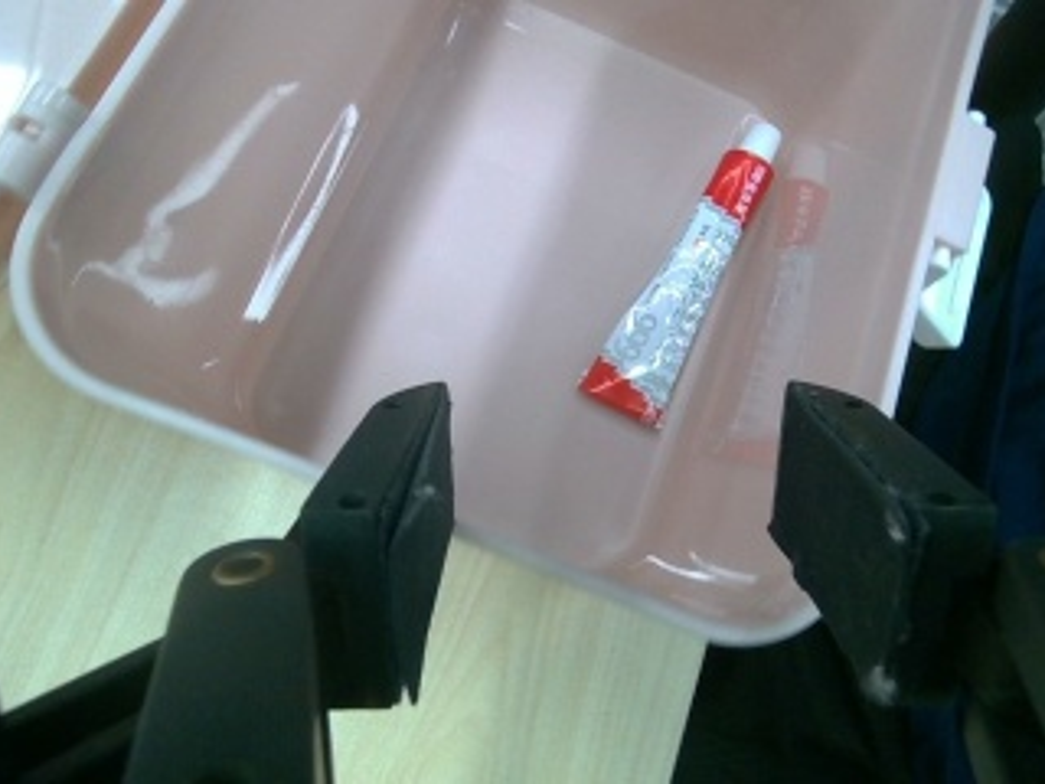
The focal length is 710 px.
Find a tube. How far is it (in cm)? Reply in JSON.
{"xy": [628, 383], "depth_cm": 25.3}
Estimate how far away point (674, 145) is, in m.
0.289
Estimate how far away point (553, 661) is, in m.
0.242
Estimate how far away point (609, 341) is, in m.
0.261
